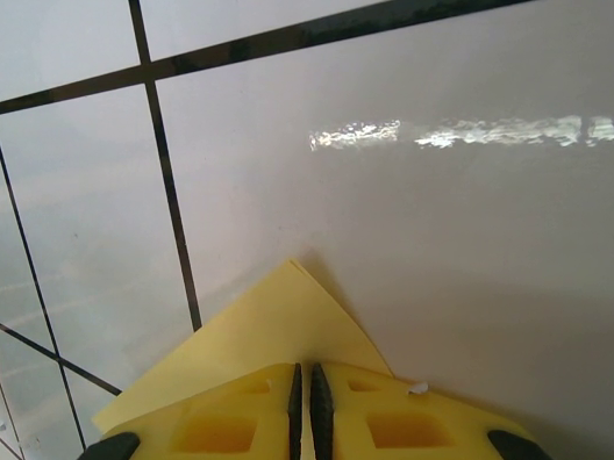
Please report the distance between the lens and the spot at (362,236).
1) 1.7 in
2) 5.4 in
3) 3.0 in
3
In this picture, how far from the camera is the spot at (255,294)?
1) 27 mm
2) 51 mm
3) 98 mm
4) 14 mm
3
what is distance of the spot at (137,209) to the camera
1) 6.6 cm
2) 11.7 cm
2
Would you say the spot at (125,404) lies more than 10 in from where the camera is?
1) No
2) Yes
1
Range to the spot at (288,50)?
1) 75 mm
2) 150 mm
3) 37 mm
1
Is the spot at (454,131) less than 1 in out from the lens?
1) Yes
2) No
2
